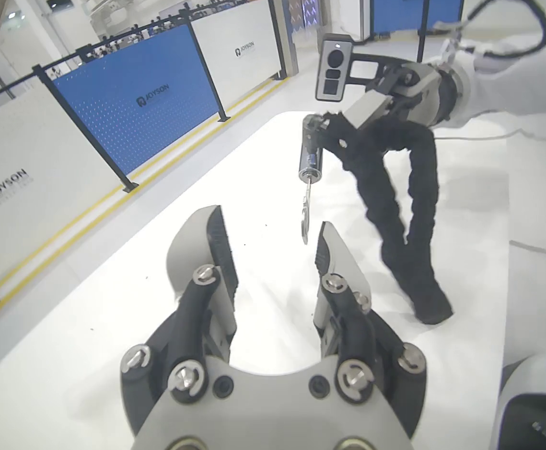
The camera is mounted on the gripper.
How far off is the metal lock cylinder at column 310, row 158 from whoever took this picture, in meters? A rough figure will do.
Around 0.18m.
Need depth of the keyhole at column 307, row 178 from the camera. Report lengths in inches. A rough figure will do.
Around 7in.
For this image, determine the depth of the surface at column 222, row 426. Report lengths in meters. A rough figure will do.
Around 0.05m.
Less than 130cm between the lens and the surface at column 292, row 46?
No.
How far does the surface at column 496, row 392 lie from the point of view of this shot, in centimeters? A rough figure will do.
Around 19cm.
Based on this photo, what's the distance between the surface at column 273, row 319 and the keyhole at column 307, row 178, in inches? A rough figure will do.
Around 7in.
